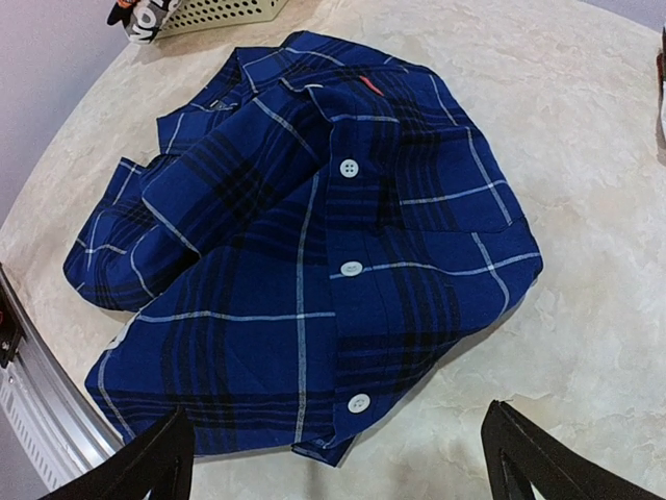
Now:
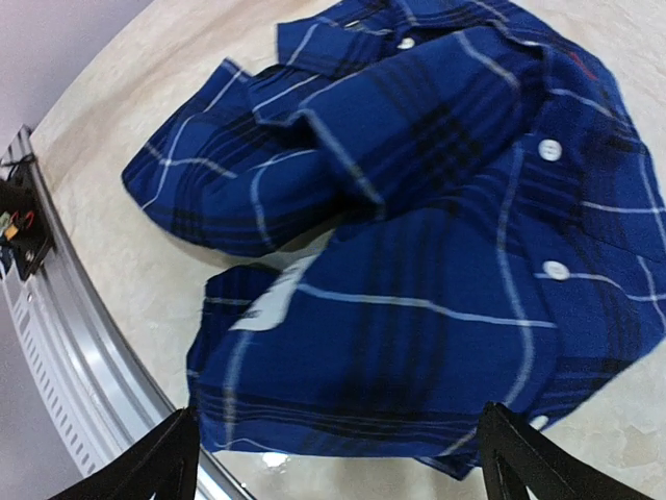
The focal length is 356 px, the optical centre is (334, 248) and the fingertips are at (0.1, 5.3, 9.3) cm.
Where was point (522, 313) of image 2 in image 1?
[302, 308]
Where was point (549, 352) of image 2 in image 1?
[327, 336]
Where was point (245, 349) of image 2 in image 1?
[106, 360]
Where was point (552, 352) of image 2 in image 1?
[329, 335]
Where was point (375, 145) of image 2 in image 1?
[187, 210]
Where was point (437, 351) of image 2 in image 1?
[219, 345]
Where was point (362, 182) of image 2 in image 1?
[183, 239]
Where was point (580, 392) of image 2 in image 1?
[392, 367]
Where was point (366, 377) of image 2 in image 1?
[174, 369]
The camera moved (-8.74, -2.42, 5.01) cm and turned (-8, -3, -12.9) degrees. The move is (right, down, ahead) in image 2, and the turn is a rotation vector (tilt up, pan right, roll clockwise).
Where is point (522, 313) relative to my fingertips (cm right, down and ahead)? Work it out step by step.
In image 1: (302, 308)
Lens distortion: too large to triangulate
Estimated depth ≈ 13.0 cm
Right of the camera ≈ 7.7 cm
Down from the camera ≈ 2.6 cm
Offset = (right, down, depth) − fingertips = (7.7, 2.6, 13.0) − (0.1, 5.3, 9.3) = (7.6, -2.7, 3.7) cm
Is that point where the fingertips would close? no
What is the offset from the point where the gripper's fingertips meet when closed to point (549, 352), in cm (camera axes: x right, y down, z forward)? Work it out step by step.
In image 1: (327, 336)
Lens distortion: too large to triangulate
Estimated depth ≈ 12.1 cm
Right of the camera ≈ 8.7 cm
Down from the camera ≈ 4.2 cm
Offset = (right, down, depth) − fingertips = (8.7, 4.2, 12.1) − (0.1, 5.3, 9.3) = (8.6, -1.1, 2.8) cm
Is that point where the fingertips would close? no
